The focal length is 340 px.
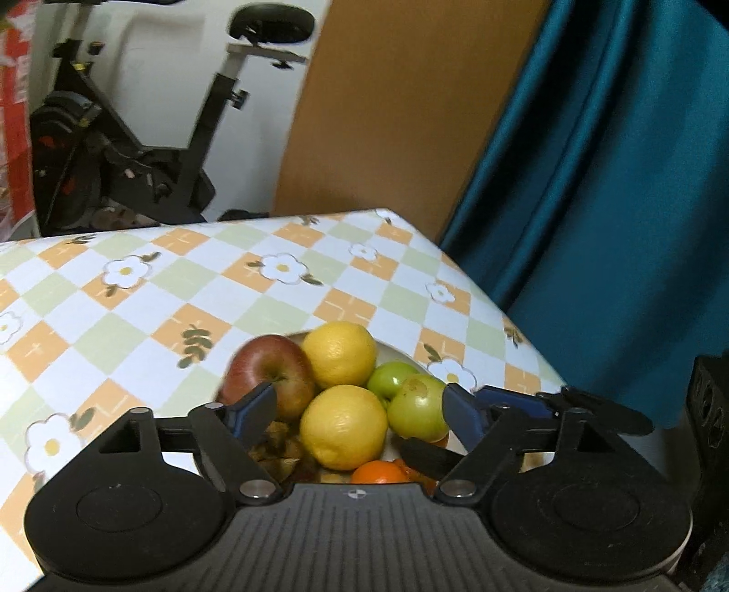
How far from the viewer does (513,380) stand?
1.175 feet

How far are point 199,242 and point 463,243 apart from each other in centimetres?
47.5

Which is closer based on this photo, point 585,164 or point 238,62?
point 585,164

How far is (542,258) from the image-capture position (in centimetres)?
46.1

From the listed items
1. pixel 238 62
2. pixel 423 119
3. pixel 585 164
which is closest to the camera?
pixel 585 164

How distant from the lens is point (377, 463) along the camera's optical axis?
0.618 ft

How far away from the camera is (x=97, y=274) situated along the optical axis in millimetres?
285

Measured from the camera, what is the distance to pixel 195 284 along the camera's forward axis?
323 mm

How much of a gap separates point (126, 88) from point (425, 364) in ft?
4.41

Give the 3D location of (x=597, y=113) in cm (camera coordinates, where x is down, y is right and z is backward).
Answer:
(-28.5, 35.1, -34.6)

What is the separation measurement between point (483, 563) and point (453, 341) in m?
0.35

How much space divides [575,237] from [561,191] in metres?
0.10

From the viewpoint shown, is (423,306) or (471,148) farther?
(471,148)

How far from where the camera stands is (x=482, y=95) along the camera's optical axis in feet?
1.47

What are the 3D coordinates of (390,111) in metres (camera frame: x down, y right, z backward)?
(-0.309, 0.051, -0.475)

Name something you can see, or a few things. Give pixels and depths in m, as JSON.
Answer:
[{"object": "big green apple", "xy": [418, 412], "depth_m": 0.215}]

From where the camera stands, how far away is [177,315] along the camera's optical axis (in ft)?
0.94

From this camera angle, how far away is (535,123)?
46.5 centimetres
